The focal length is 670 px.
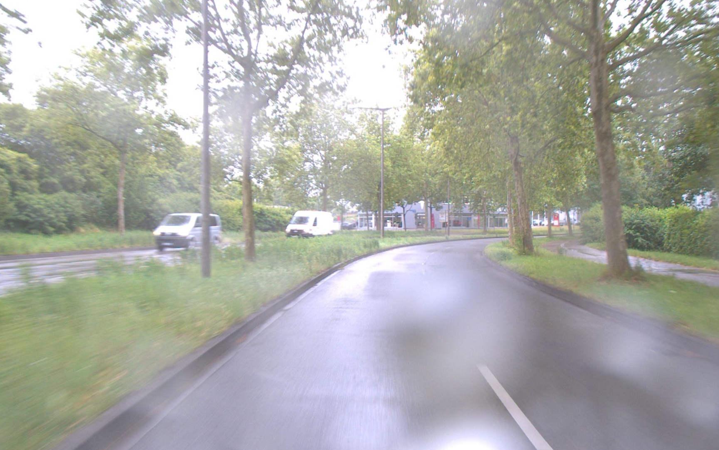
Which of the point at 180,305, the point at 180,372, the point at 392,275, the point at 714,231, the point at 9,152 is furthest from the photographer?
the point at 9,152

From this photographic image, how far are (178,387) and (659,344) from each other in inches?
260

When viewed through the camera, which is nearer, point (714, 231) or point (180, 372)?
point (180, 372)

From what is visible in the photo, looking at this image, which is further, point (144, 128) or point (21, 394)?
point (144, 128)

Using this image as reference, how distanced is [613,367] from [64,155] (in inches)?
1972

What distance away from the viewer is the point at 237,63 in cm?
2034

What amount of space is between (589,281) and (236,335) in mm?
11458

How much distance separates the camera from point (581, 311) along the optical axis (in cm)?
1280

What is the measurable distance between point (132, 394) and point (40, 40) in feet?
25.3

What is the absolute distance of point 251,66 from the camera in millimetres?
20708

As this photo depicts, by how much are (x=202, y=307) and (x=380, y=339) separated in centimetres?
259

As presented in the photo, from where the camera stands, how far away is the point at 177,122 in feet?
130

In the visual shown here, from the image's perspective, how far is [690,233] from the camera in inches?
1425

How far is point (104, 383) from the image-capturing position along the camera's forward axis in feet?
18.7

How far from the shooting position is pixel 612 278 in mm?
17027

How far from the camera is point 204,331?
27.8 ft

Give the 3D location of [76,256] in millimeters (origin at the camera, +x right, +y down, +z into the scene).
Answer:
(-12532, 1330, 29957)

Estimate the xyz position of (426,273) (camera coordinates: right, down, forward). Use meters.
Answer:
(2.17, 1.48, 21.77)

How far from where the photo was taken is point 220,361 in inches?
299

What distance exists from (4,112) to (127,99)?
15890mm

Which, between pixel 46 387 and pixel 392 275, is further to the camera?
pixel 392 275

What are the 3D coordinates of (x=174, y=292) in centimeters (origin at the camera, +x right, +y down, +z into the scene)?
(-309, 107, 1127)

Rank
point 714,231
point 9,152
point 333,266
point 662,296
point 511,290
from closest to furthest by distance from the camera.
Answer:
point 662,296
point 511,290
point 333,266
point 714,231
point 9,152
